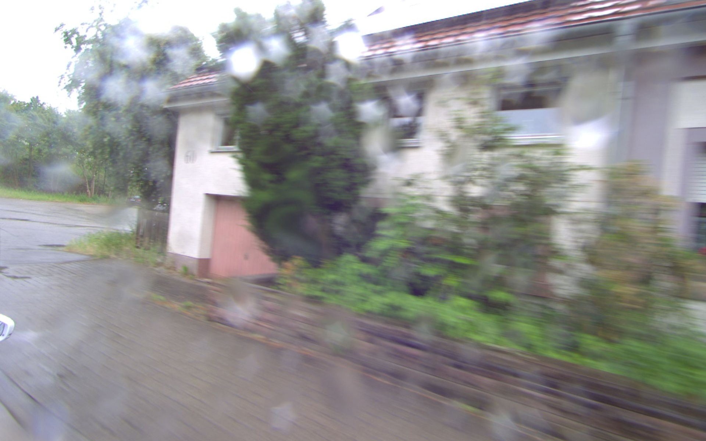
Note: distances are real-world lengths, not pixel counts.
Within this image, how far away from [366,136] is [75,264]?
6.78m

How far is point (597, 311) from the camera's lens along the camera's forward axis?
3.57m

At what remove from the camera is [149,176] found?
10179 mm

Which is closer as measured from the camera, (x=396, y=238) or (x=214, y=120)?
(x=396, y=238)

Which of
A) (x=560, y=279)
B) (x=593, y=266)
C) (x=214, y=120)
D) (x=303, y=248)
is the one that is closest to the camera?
(x=593, y=266)

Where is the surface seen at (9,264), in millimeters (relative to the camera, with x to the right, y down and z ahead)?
(-6364, 608, 6691)

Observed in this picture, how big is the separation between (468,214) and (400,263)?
1005 mm

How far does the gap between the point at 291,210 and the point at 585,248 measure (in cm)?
324

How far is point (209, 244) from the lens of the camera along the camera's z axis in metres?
8.65

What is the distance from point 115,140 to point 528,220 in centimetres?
977

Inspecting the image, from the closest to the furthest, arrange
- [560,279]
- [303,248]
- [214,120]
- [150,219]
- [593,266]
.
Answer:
[593,266]
[560,279]
[303,248]
[214,120]
[150,219]

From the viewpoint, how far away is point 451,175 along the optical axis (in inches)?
175

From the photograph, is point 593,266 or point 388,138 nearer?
point 593,266

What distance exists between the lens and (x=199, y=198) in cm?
855

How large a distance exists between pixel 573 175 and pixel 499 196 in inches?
31.5

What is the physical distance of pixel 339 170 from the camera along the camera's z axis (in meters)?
4.50

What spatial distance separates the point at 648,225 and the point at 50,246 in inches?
522

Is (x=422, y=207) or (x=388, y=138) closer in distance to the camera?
(x=388, y=138)

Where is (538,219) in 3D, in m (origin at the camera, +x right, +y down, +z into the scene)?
(1.89, -0.11, 3.73)

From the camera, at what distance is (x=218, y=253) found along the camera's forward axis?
8530 mm

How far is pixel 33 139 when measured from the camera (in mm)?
36727

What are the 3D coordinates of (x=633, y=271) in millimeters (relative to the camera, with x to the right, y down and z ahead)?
(2581, 362, 3357)

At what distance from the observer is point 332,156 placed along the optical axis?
4372 millimetres
